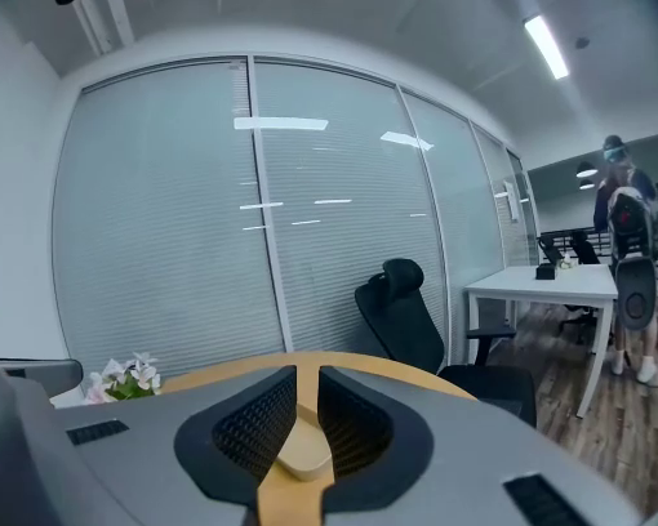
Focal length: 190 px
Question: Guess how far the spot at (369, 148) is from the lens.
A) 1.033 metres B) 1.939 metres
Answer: A

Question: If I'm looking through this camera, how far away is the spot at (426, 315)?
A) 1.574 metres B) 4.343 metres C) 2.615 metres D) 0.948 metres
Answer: D

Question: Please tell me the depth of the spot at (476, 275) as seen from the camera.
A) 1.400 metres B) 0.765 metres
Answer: A

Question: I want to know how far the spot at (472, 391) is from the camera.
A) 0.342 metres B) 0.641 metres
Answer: B

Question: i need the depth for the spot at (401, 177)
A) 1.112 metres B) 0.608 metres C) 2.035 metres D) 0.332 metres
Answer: A

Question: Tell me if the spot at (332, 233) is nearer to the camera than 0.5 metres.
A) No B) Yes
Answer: A

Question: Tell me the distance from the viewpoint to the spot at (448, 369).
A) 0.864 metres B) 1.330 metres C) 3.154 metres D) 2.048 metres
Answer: A

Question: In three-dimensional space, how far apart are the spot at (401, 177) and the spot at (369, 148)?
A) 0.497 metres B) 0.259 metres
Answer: B

